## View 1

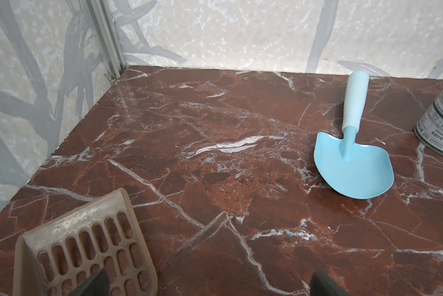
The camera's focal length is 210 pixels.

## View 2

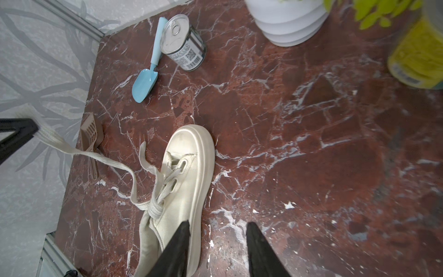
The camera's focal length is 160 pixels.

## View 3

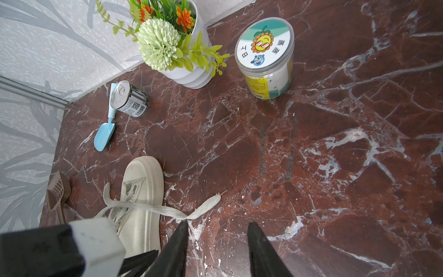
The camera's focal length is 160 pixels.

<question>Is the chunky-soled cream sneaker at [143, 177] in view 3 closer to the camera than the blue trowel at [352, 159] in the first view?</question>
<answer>No.</answer>
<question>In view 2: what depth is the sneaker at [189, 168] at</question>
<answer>9.9 in.</answer>
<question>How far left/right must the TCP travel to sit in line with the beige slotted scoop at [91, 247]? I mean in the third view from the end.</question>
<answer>3.8 in to the left.</answer>
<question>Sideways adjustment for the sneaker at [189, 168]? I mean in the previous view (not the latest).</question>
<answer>1.6 in to the left.</answer>
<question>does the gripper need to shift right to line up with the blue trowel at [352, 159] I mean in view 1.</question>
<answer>Yes.</answer>
